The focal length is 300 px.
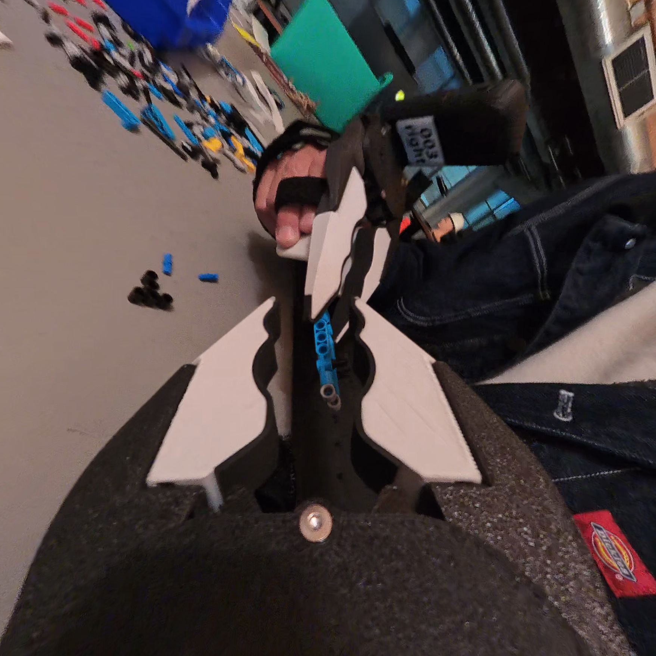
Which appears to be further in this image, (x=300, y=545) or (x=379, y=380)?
(x=379, y=380)

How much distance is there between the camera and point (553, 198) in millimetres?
356

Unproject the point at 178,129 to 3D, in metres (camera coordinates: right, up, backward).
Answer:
(-0.163, 0.216, -0.322)

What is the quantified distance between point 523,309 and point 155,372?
13.13 inches

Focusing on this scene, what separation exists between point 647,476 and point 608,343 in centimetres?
11.2

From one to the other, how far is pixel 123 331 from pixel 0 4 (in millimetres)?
284

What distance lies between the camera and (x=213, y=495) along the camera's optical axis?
0.063m

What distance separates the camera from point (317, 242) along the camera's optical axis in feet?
0.578

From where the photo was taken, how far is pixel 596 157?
12.529ft

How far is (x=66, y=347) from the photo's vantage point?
137mm

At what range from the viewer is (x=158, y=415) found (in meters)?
0.074

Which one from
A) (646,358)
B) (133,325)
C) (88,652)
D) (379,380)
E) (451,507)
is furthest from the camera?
(646,358)

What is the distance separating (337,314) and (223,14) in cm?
61.3

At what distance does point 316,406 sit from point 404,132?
0.212 m

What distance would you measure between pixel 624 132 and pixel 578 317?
4306 mm

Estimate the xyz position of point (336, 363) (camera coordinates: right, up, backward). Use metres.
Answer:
(0.004, -0.019, -0.163)

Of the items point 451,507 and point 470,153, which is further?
point 470,153

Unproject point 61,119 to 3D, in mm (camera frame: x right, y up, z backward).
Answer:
(-188, 147, -206)

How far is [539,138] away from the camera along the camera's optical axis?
14.675 ft

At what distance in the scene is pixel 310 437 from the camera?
0.208m

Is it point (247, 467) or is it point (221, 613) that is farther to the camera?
point (247, 467)

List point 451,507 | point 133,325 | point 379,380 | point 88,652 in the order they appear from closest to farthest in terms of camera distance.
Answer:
point 88,652 < point 451,507 < point 379,380 < point 133,325

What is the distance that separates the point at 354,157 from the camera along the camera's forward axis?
0.190 metres
